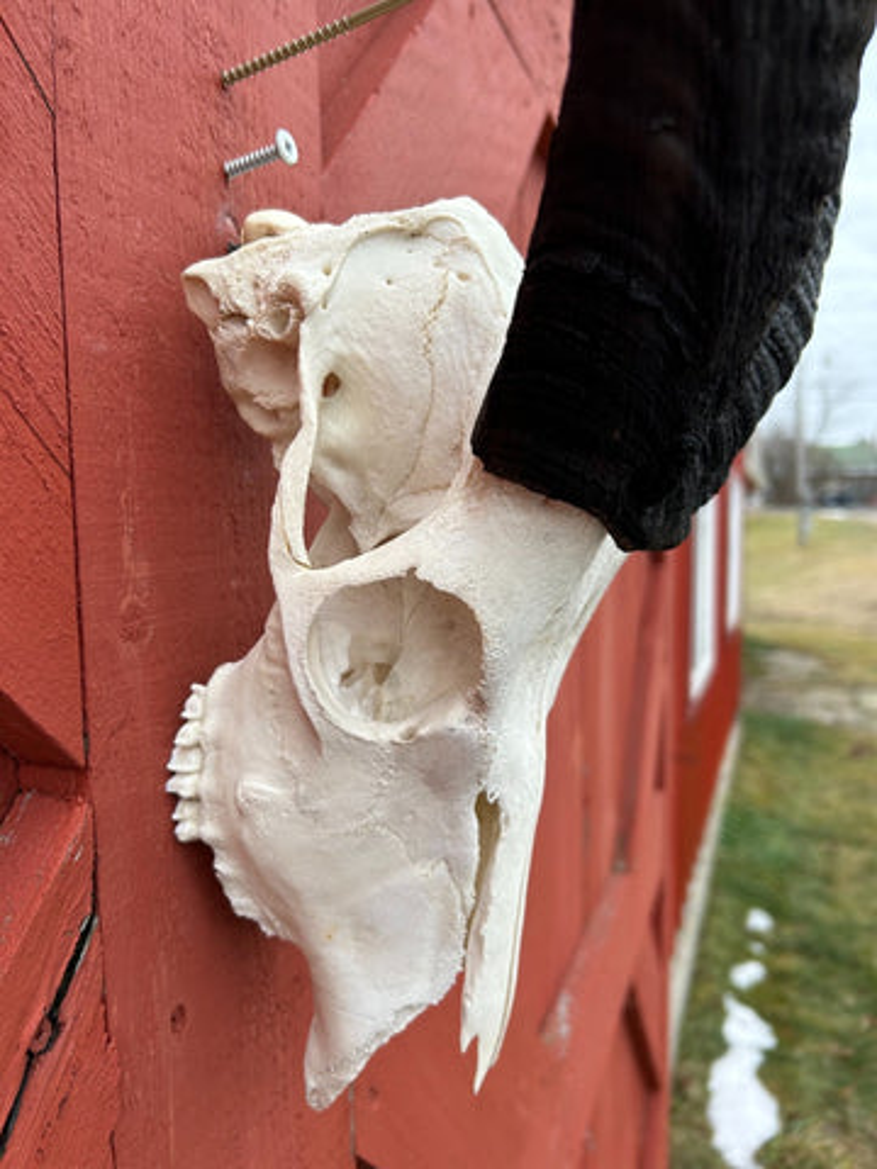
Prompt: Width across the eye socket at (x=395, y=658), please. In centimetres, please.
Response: 4.6 centimetres

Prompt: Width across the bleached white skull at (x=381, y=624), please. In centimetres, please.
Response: 10.7 centimetres

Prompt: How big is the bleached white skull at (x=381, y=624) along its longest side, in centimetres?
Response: 22.8 centimetres

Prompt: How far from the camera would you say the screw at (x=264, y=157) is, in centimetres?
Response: 35.1 centimetres

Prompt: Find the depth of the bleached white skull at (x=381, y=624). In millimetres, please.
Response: 340 millimetres

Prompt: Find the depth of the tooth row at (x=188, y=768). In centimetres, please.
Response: 34.8 centimetres

